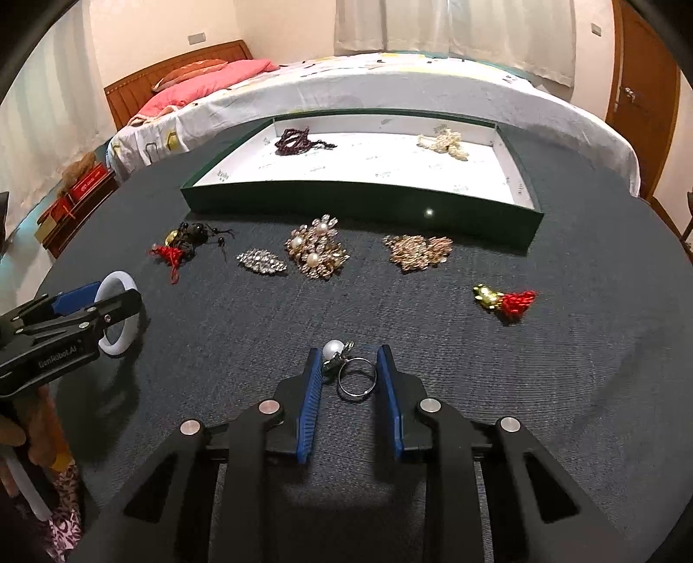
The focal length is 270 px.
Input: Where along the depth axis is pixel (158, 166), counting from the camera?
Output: 16.7 inches
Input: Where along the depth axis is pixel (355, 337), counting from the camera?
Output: 5.6 inches
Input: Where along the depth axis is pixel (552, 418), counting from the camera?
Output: 3.8 inches
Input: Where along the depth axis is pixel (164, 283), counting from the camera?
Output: 7.4 inches
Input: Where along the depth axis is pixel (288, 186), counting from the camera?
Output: 7.5 inches
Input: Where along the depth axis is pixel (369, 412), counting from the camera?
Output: 4.6 inches
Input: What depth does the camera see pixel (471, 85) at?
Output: 14.6 inches
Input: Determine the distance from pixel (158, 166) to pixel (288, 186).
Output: 18.9 inches
